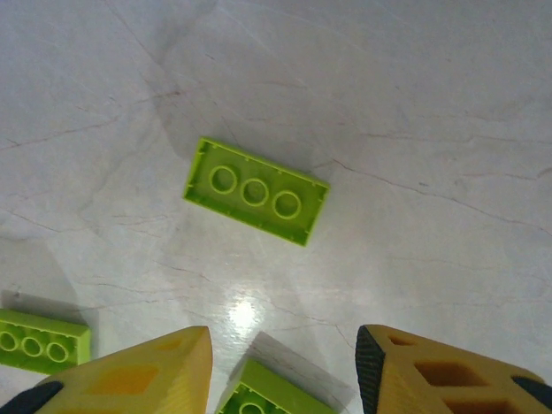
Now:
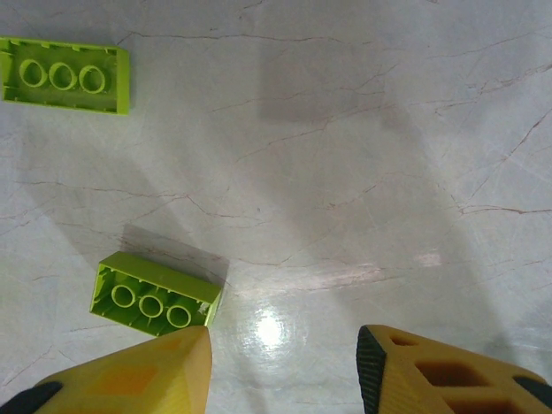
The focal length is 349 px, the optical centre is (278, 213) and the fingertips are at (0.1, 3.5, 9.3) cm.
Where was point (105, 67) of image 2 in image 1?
[305, 197]
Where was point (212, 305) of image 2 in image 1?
out of view
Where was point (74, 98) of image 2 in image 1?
[260, 216]
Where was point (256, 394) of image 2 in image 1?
out of view
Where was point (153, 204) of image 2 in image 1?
[296, 323]
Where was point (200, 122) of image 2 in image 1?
[375, 264]
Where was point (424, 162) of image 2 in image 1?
out of view
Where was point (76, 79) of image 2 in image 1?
[269, 199]
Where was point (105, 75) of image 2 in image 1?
[302, 205]
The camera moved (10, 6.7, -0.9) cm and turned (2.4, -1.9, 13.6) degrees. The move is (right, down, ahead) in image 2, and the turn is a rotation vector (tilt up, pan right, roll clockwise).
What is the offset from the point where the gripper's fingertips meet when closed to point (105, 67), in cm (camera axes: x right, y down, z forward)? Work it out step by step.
Same point in image 1: (305, 197)
Lens distortion: small
Without the rotation = (305, 197) rotated by (-2.4, 1.9, -13.6) degrees = (314, 204)
Parallax in x = 314 − 105 = 209 px
Pixels from centre = 314 − 278 = 36 px
Depth = (focal length × move right − pixels from centre × move ahead) ÷ parallax = (349 × 10 − 36 × (-0.9)) ÷ 209 = (3490 − (-32.4)) ÷ 209 = 3522.4 ÷ 209 = 16.9 cm
Right of the camera = (x − centre x) × depth ÷ focal length = (105 − 278) × 16.9 ÷ 349 = -8.4 cm
Down from the camera = (y − centre y) × depth ÷ focal length = (67 − 213) × 16.9 ÷ 349 = -7.1 cm
From the fingertips = (right, down, depth) − fingertips = (-8.4, -7.1, 16.9) − (0.1, 3.5, 9.3) = (-8.5, -10.6, 7.6) cm
Between the fingers? no
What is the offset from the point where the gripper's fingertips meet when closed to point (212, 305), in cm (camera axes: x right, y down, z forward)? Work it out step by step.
Same point in image 1: out of view, so can't triangulate
Depth by eye ≈ 17.7 cm
Right of the camera = (x − centre x) × depth ÷ focal length = (212 − 278) × 17.7 ÷ 349 = -3.3 cm
Down from the camera = (y − centre y) × depth ÷ focal length = (305 − 213) × 17.7 ÷ 349 = 4.7 cm
From the fingertips = (right, down, depth) − fingertips = (-3.3, 4.7, 17.7) − (0.1, 3.5, 9.3) = (-3.4, 1.2, 8.4) cm
Between the fingers? no
